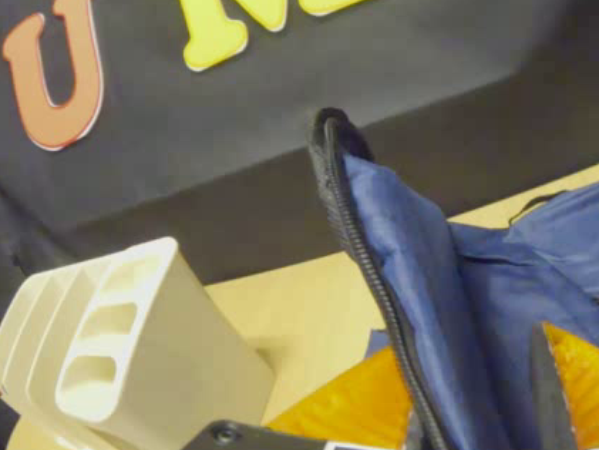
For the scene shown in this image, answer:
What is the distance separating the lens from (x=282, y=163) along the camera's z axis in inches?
25.51

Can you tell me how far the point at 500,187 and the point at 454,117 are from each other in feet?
0.440

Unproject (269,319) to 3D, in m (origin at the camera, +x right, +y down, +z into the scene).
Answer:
(-0.046, 0.137, 0.583)

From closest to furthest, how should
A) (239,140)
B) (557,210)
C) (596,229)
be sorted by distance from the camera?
1. (596,229)
2. (557,210)
3. (239,140)

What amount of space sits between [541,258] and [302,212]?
412 millimetres

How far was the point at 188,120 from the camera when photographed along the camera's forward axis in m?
0.678

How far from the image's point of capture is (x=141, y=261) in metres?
0.443

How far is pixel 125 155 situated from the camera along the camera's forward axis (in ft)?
2.376

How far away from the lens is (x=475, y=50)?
1.574 ft

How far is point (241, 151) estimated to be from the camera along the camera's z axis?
0.665 m

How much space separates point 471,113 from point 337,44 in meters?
0.203

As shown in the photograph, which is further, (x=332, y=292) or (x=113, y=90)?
(x=113, y=90)

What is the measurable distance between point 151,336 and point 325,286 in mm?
305

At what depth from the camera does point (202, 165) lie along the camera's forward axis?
699mm

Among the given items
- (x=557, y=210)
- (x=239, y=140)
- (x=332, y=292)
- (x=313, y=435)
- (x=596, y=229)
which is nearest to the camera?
(x=313, y=435)

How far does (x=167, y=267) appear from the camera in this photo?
1.234 ft

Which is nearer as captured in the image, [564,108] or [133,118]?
[564,108]

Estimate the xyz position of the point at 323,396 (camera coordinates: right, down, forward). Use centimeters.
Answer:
(0.2, 5.0, 11.1)

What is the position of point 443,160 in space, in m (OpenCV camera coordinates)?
(0.189, -0.096, 0.572)

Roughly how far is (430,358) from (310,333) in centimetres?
40.6

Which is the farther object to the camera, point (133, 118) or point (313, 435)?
point (133, 118)

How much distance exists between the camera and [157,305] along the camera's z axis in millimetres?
343

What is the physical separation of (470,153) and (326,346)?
13.15 inches
